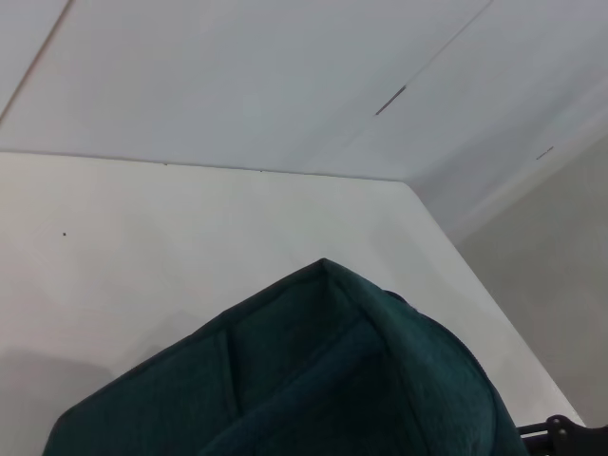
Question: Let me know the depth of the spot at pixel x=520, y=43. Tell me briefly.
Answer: Maybe 644mm.

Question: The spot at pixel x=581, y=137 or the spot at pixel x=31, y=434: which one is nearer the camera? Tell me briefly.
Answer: The spot at pixel x=31, y=434 is nearer.

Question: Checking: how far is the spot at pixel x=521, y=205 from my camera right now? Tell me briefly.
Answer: It's roughly 1488mm from the lens.

